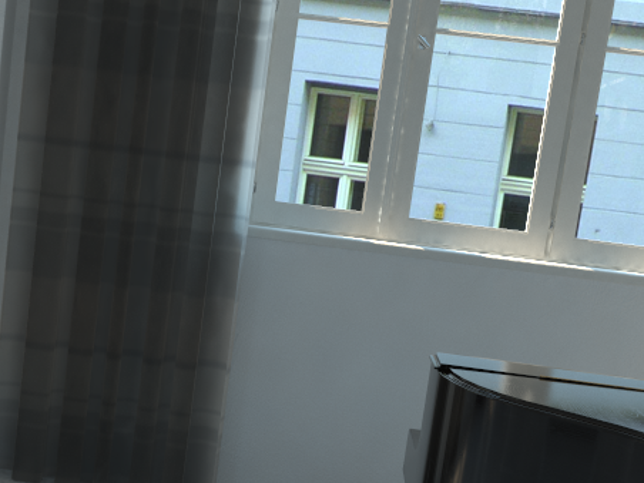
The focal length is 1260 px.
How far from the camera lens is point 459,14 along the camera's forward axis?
13.7ft

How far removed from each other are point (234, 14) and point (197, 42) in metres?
0.14

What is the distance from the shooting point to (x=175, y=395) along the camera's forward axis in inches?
158

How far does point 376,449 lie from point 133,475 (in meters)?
0.81

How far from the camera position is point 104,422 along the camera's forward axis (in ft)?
13.2

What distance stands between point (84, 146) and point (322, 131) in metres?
0.78

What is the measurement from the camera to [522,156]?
419 centimetres

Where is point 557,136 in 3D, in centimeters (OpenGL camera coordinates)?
(75, 33, -418)

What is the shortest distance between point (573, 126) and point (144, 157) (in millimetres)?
1371

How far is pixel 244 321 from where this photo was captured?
4.14 metres

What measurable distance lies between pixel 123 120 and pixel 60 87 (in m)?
0.23

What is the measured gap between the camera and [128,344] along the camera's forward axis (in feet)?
13.5

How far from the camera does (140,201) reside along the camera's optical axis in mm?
4097

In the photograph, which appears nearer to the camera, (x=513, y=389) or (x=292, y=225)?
(x=513, y=389)

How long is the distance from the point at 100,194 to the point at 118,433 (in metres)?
0.81

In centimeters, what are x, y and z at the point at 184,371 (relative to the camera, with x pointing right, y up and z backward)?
(-44, -41, -401)

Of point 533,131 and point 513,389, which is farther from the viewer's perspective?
point 533,131

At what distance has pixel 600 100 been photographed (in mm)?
4180

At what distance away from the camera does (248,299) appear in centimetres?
413

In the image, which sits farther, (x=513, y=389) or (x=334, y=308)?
(x=334, y=308)

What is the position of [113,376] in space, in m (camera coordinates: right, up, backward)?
(-0.67, -0.43, -4.02)
